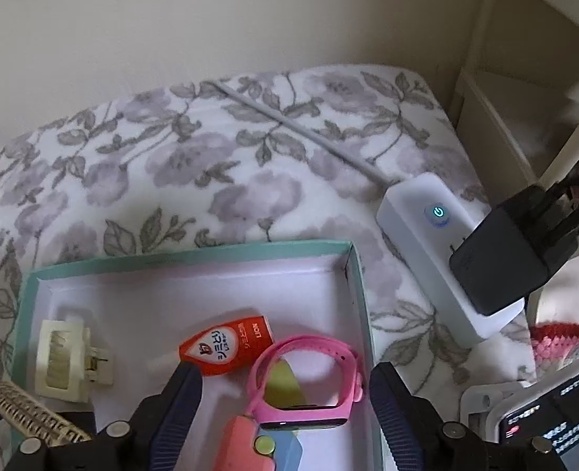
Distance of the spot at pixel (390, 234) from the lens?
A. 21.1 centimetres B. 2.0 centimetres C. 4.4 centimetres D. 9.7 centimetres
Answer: A.
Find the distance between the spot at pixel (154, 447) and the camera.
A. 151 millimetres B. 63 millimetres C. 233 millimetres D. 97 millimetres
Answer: B.
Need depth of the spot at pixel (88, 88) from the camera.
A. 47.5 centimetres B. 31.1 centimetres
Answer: B.
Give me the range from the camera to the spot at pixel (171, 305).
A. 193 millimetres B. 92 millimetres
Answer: A.
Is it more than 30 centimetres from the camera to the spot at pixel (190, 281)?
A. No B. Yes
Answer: A.
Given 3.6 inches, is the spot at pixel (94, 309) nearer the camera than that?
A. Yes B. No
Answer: B.
